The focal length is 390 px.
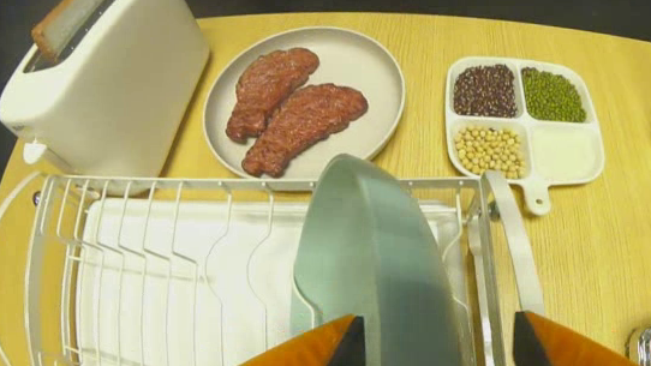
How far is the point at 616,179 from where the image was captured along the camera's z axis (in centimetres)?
29.9

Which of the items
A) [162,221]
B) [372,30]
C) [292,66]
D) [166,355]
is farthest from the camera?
[372,30]

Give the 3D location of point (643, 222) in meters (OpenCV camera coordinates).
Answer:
(0.285, 0.047, 0.272)

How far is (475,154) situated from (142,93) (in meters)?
0.308

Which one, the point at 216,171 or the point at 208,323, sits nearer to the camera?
the point at 208,323

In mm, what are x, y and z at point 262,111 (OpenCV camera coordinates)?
(-63, -76, 369)

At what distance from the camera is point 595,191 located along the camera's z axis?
0.978ft

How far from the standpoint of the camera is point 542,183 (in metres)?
0.293

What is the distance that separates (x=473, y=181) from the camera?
245mm

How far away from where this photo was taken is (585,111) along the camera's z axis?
322 mm

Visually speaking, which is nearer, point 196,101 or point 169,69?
point 169,69

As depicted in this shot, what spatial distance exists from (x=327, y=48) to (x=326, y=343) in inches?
14.44

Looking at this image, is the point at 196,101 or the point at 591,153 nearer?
the point at 591,153

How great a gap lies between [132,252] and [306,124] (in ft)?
0.707

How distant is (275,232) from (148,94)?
186 millimetres

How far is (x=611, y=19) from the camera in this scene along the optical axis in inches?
17.38

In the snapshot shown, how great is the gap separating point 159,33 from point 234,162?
0.163 metres

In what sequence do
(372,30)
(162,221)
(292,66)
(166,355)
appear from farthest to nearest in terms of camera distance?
(372,30), (292,66), (162,221), (166,355)

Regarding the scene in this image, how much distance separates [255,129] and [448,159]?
18.1 centimetres

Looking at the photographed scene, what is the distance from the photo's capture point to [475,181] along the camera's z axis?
0.244m

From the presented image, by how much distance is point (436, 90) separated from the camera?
37.6cm

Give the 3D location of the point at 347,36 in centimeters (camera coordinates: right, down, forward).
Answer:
(1.6, -17.9, 39.9)

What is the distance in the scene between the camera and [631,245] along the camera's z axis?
0.266 metres
